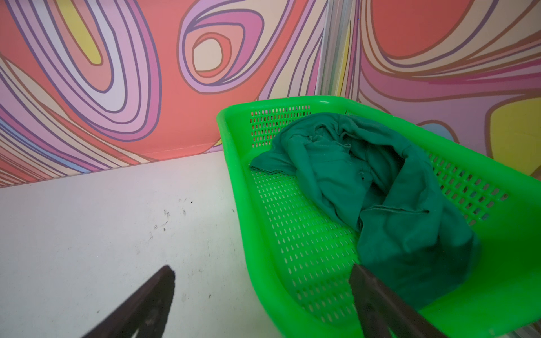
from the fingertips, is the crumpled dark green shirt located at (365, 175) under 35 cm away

yes

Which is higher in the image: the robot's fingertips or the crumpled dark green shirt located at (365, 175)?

the crumpled dark green shirt located at (365, 175)

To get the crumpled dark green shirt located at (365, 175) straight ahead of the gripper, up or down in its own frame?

down

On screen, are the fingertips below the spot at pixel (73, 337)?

no

